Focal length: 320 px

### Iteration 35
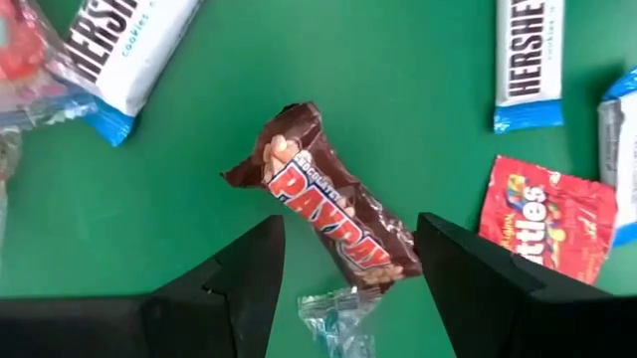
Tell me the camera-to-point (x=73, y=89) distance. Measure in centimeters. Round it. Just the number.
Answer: 11
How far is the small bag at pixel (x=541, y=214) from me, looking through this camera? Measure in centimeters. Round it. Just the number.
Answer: 15
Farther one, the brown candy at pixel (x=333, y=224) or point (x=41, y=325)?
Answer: brown candy at pixel (x=333, y=224)
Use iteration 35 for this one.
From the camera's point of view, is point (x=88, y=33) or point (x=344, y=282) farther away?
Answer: point (x=344, y=282)

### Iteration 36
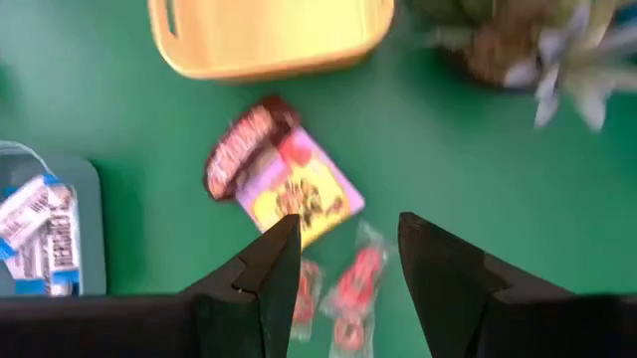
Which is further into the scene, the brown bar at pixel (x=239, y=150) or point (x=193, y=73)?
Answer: brown bar at pixel (x=239, y=150)
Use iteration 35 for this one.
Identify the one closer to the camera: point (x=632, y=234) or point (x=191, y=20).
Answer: point (x=191, y=20)
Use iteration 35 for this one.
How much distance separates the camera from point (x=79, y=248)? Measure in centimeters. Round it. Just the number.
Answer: 12
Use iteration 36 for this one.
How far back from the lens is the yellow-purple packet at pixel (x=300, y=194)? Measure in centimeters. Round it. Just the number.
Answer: 26
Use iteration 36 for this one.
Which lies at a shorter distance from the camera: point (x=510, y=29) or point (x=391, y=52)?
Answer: point (x=510, y=29)
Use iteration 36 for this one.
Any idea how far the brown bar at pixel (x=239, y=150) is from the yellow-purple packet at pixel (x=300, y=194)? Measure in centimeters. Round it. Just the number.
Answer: 6
